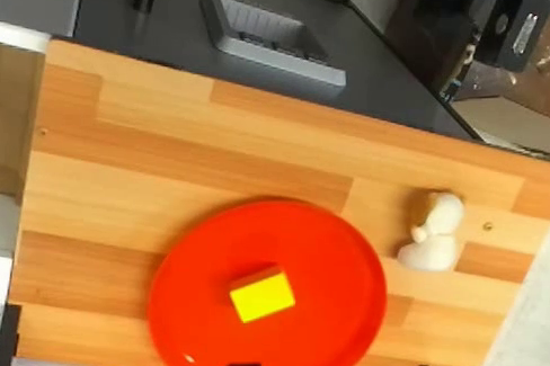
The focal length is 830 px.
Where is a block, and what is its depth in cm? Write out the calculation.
Position in the image: (262, 296)
Endpoints: (235, 309), (289, 286)
Span in the image = √((289 - 235)² + (309 - 286)²) = 59 px
Actual span ≈ 4.4 cm
Depth = focal length × actual span / span in the image = 830 × 4.4 / 59 = 61.9 cm
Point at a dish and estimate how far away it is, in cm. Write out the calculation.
Position in the image: (329, 252)
Endpoints: (147, 286), (385, 312)
Span in the image = √((385 - 147)² + (312 - 286)²) = 239 px
Actual span ≈ 18.5 cm
Depth = focal length × actual span / span in the image = 830 × 18.5 / 239 = 64.2 cm
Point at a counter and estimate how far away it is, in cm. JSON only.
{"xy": [114, 163], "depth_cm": 56.6}
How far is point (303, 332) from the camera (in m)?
0.668
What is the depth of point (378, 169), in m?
0.607
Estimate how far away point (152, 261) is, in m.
0.612
